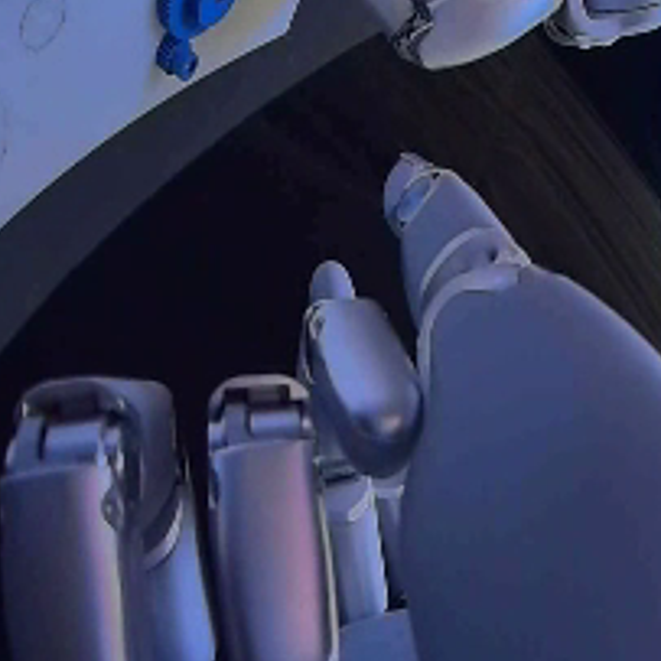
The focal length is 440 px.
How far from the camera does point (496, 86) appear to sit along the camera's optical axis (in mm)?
1437

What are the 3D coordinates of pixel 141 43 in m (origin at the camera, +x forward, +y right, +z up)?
(0.233, -0.117, 0.130)

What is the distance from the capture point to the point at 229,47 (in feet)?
1.047

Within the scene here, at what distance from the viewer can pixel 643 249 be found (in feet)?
5.934

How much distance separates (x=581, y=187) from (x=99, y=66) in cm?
181.8

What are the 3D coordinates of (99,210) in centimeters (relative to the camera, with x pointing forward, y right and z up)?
(31.3, -17.7, 7.1)

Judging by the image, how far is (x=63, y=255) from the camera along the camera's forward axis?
0.976 feet

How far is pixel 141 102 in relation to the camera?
268 millimetres

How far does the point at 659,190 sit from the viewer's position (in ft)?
8.097

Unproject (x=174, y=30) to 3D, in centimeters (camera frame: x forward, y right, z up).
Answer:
(23.1, -9.7, 13.5)

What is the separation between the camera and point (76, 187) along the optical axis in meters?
0.272

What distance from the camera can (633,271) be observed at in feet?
5.305

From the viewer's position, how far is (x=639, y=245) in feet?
5.900
